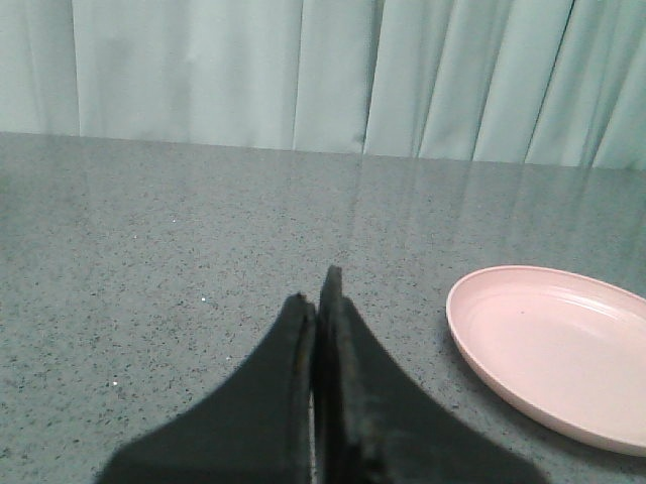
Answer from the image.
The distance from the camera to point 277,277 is 44.3 centimeters.
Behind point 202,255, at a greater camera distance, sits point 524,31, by 29.7 centimeters.
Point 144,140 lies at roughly 77.3 centimeters from the camera.
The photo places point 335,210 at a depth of 59.7 centimeters.
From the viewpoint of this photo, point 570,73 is 80.0 centimeters away.
